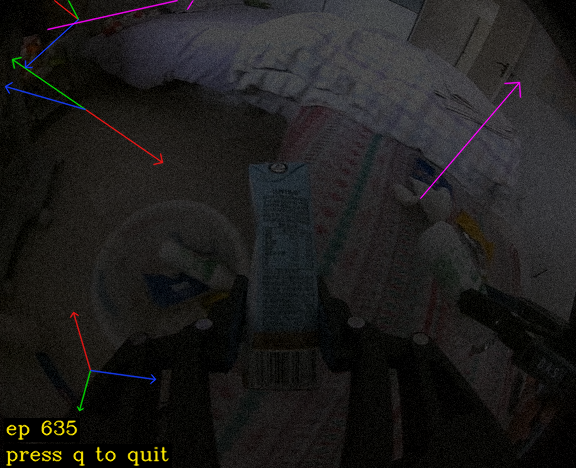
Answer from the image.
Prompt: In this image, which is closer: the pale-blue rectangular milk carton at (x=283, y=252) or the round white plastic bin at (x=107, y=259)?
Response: The pale-blue rectangular milk carton.

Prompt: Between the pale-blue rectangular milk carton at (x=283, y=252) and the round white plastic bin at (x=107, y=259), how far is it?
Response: Approximately 23 centimeters.

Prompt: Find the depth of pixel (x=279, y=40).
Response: Approximately 32 centimeters.

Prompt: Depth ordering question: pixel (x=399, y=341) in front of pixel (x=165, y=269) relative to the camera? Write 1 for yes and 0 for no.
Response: 1

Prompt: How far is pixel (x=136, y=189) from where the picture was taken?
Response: Approximately 57 centimeters.

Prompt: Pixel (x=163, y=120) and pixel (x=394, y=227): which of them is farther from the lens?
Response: Pixel (x=163, y=120).

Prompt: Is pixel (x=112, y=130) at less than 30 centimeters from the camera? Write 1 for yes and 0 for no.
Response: 0

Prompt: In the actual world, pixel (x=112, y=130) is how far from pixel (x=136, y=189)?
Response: Approximately 43 centimeters.

